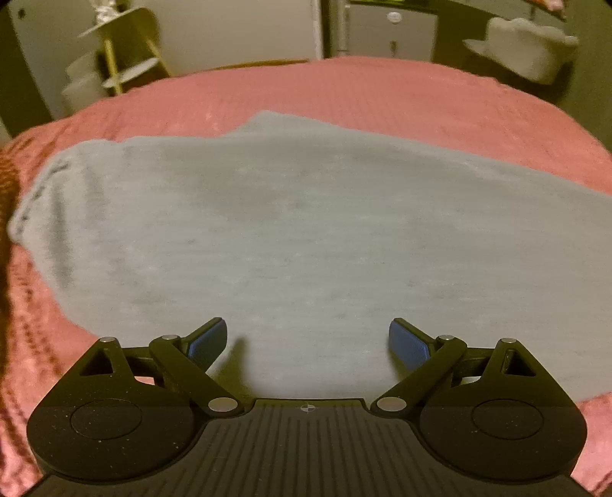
**Question:** Is the surface at (479, 96) nearer to the camera than the surface at (364, 209), or the other way round? Tell me briefly.
**Answer:** The surface at (364, 209) is nearer the lens.

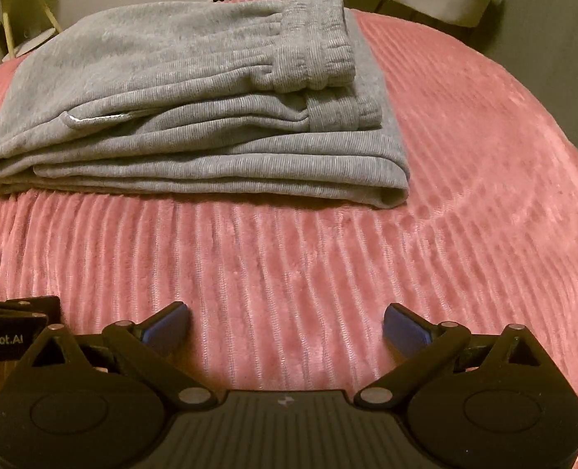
**Question:** Is the surface at (506, 336) nearer to the camera than the surface at (260, 239), or the other way round? Tell me briefly.
**Answer:** The surface at (506, 336) is nearer the lens.

